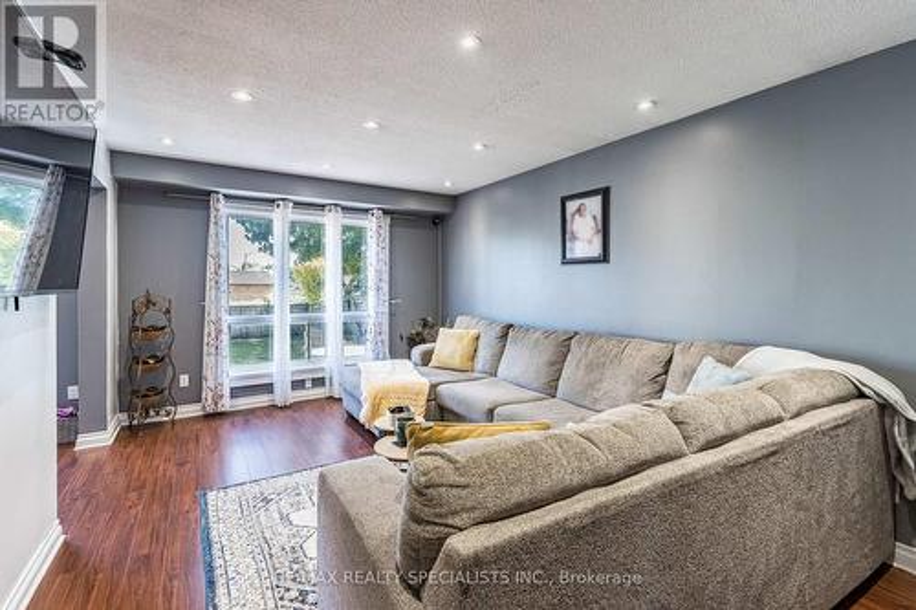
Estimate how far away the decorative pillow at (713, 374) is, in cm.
233.2
